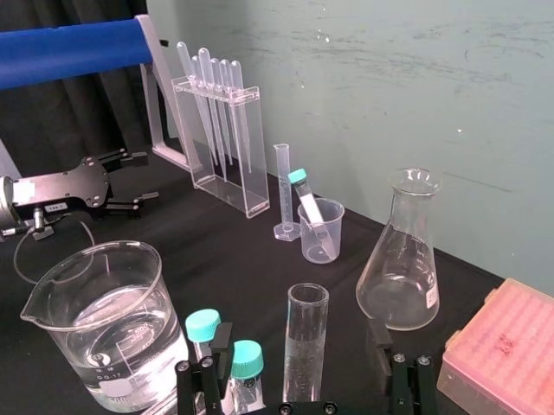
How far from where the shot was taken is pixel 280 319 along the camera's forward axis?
1.202ft

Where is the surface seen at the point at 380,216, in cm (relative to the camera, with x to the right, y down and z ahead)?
(24.7, 0.9, 84.1)

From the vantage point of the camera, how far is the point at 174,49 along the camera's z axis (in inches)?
49.92

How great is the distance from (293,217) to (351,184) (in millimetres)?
390

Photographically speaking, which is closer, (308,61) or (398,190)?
(398,190)

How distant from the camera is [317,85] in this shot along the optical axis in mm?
823

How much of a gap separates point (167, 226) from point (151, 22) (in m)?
0.36

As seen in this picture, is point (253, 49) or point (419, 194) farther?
point (253, 49)

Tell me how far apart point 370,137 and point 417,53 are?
0.661ft

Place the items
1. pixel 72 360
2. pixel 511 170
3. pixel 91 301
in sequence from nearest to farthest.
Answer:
pixel 72 360 → pixel 91 301 → pixel 511 170

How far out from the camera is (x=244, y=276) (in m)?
0.43

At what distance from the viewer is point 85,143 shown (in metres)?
1.02

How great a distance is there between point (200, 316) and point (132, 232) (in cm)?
35.7

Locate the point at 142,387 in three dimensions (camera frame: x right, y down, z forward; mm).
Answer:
(-111, 141, 272)

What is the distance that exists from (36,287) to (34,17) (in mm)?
971

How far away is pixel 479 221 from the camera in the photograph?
0.65 meters

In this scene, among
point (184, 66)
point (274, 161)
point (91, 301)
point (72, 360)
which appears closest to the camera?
point (72, 360)

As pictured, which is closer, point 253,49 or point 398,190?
point 398,190

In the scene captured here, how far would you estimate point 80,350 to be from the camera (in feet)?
0.78

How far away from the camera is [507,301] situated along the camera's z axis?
0.969 feet

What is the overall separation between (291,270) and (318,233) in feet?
0.20

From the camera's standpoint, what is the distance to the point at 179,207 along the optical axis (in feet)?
1.88

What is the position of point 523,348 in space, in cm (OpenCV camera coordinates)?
(18.6, 10.4, 25.9)
